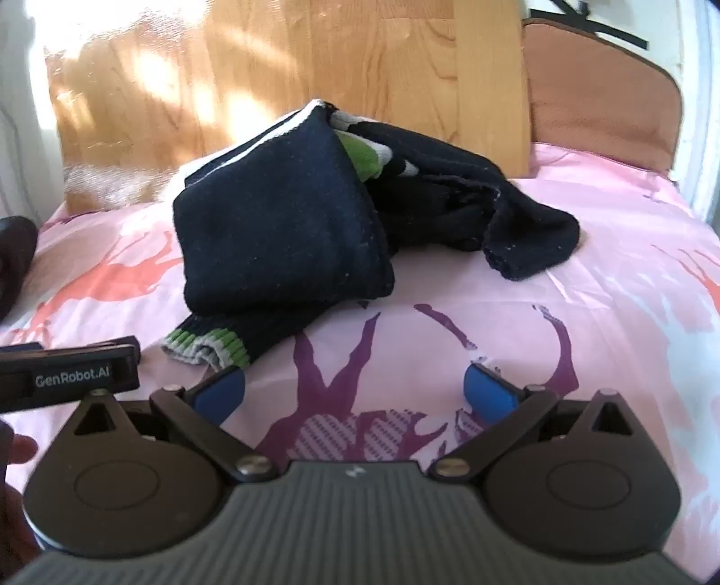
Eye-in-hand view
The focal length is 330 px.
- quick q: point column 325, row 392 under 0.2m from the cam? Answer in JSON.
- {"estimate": true}
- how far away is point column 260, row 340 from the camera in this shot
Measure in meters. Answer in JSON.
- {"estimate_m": 0.181}
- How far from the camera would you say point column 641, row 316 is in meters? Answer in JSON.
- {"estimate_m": 0.198}
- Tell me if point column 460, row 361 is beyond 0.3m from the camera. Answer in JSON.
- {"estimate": false}
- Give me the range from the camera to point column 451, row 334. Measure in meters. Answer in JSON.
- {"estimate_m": 0.197}
